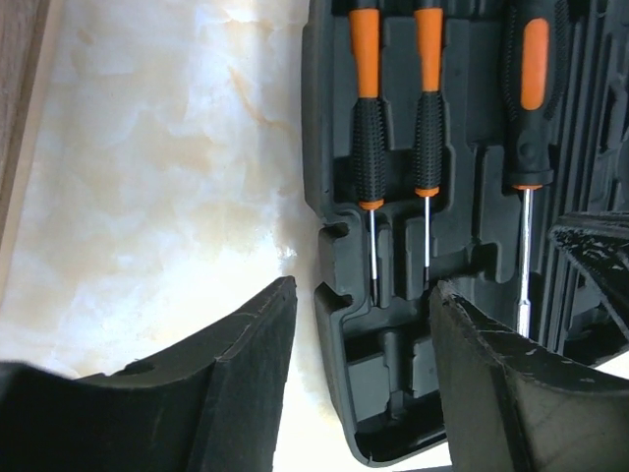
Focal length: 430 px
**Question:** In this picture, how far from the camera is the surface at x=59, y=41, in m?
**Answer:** 0.149

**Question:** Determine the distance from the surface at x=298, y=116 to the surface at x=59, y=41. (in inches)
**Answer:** 3.4

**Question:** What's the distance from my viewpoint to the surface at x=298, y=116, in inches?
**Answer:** 7.3

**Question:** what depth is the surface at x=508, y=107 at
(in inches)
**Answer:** 7.9

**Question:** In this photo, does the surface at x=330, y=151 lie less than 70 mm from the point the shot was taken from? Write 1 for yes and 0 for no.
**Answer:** 0

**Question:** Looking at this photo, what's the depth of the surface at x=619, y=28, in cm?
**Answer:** 22.9

